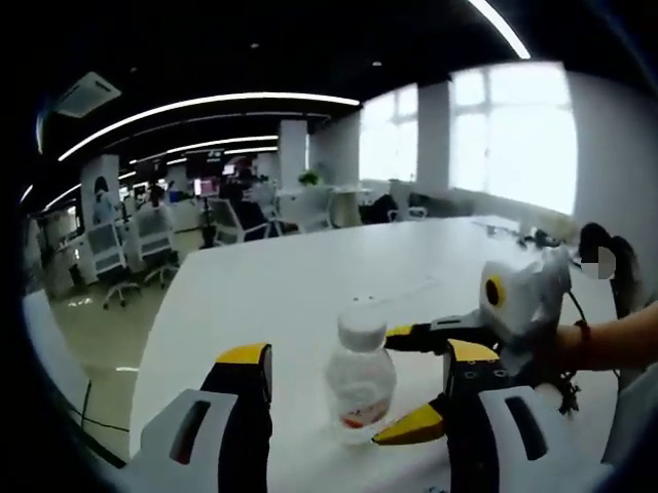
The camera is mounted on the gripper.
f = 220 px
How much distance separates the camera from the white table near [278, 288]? About 51.7 cm from the camera.
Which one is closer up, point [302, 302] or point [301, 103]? Point [302, 302], by the look of it.
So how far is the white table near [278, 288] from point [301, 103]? Roughly 492.4 cm in a straight line.
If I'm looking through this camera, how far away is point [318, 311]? It's roughly 43.2 cm from the lens.
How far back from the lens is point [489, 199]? Estimated at 208.0 cm.
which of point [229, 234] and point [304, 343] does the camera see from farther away My answer is point [229, 234].
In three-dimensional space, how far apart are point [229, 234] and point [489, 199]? It's about 277.7 cm.
